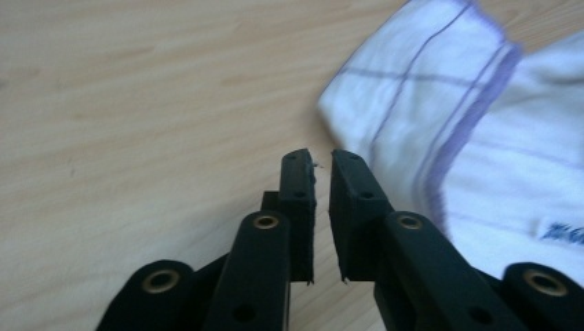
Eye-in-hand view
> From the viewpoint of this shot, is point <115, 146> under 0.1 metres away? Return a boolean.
false
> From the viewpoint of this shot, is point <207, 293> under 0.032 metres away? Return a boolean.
false
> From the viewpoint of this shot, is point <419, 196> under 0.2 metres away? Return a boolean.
true
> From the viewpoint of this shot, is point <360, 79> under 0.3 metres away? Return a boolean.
true
